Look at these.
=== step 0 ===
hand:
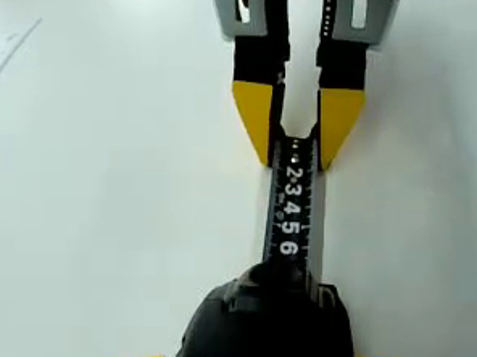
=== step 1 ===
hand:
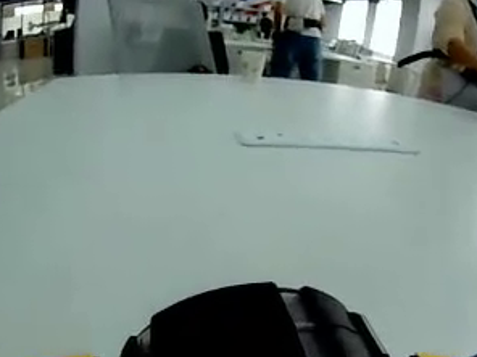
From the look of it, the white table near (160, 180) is 34 cm from the camera.
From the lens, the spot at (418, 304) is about 20 cm away.
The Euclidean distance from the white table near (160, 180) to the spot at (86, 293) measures 16 cm.
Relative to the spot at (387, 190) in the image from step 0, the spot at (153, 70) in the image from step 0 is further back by 9 cm.
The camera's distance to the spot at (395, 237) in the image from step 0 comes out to 16 cm.
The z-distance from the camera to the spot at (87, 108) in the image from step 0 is 25 cm.
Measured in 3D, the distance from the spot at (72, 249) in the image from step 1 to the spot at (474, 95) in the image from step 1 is 160 cm.
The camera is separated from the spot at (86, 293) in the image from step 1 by 19 cm.
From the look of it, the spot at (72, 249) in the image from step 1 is 23 cm from the camera.
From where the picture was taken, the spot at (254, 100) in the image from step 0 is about 17 cm away.
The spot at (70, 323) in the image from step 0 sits 16 cm from the camera.
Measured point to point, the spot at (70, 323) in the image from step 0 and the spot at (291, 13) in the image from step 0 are 29 cm apart.
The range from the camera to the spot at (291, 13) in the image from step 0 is 28 cm.
